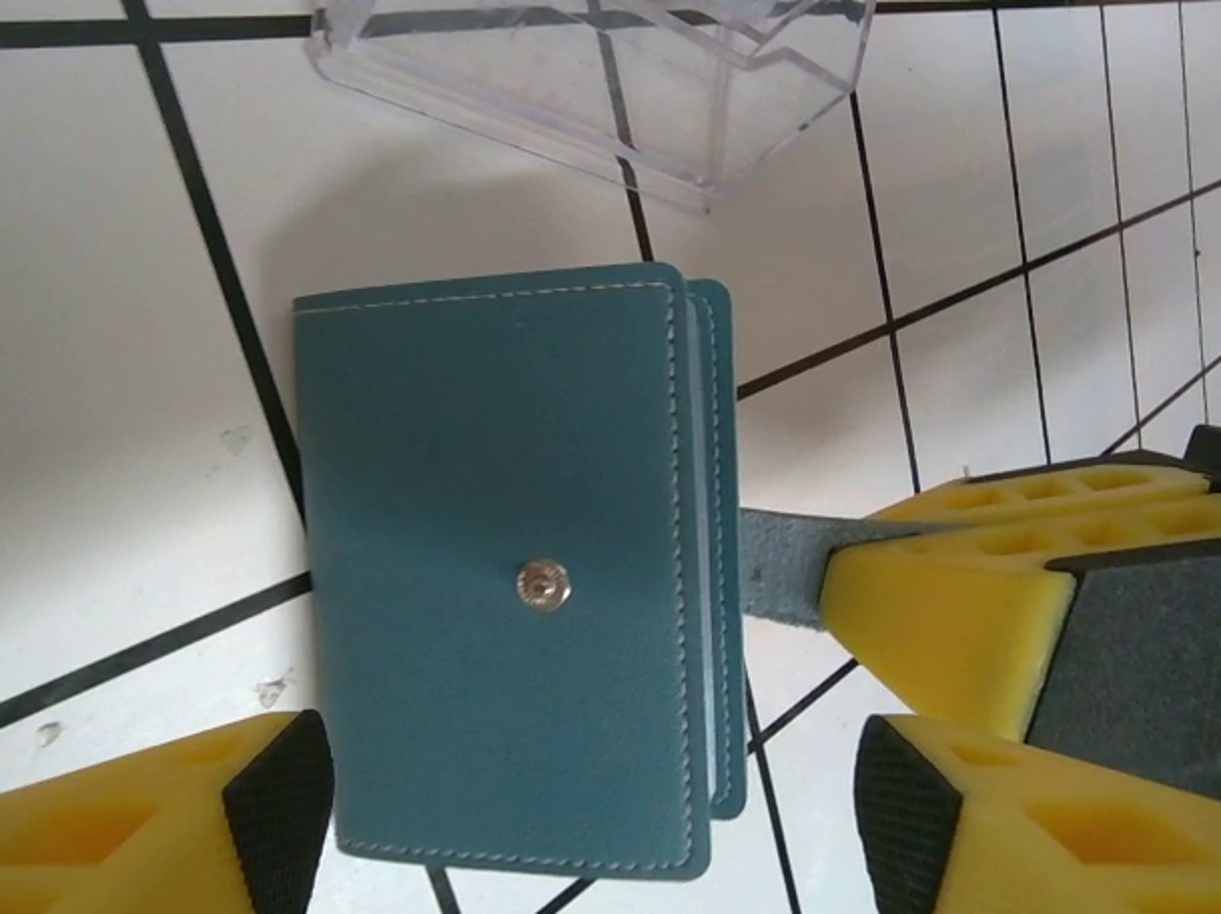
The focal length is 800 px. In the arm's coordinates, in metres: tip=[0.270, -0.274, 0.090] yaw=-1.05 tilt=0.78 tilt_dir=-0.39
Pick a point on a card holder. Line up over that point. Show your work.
Card holder: pixel (504, 658)
Spot straight below the gripper: (376, 646)
Offset right in the image: about 0.017 m
Offset up in the image: about -0.002 m
Image right, in the arm's axes = (cos(yaw), sin(yaw)) = (cos(-1.05), sin(-1.05)) = (0.498, -0.867)
Image up, in the arm's axes = (-sin(yaw), cos(yaw)) = (0.867, 0.498)
Move = offset right * image right + offset up * image up = 0.017 * (0.498, -0.867) + (-0.002) * (0.867, 0.498) = (0.007, -0.016) m
Goal = tip + move = (0.270, -0.274) + (0.007, -0.016) = (0.277, -0.290) m
Distance to move = sqrt(0.007^2 + (-0.016)^2) = 0.017 m
Lined up to begin with (within 0.02 m)? 0.017 < 0.02, so yes
